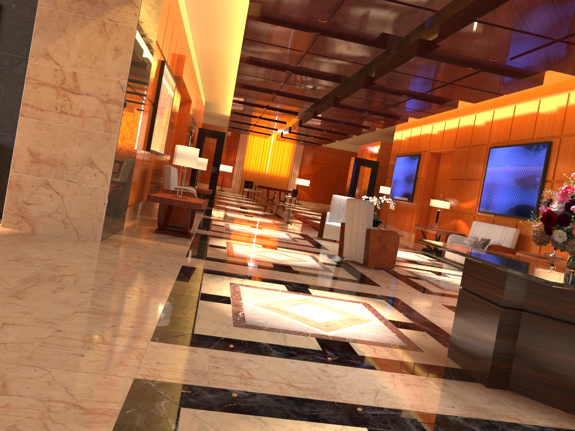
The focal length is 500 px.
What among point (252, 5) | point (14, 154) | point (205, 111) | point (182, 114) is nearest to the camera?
point (14, 154)

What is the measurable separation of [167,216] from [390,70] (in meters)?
4.62

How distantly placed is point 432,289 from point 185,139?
8767 mm

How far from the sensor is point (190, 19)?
10895 millimetres

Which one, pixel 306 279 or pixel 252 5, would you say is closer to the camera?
pixel 306 279

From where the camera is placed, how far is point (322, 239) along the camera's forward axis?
10411 mm

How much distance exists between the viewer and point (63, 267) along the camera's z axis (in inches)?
159

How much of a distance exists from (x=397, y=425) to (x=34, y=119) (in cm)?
481

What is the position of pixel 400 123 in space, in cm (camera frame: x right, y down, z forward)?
(320, -205, 1408)

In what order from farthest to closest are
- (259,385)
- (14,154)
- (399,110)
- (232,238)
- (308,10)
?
(399,110), (232,238), (308,10), (14,154), (259,385)

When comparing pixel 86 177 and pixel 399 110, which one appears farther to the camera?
pixel 399 110

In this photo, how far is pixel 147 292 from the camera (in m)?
3.76

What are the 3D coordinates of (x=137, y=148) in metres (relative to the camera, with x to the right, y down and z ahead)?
(-2.13, -0.67, 7.09)

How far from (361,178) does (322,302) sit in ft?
61.2

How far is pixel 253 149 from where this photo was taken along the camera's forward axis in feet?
97.7

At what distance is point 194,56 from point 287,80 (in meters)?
3.88

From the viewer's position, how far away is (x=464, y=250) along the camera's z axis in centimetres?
354

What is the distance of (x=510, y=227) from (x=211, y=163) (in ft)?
72.8

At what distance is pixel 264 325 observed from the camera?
343 centimetres

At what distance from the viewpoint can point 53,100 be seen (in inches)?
210

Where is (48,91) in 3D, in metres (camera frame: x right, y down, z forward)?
(-2.56, -1.11, 5.33)

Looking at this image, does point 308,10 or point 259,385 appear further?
point 308,10

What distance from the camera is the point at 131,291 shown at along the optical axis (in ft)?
12.1
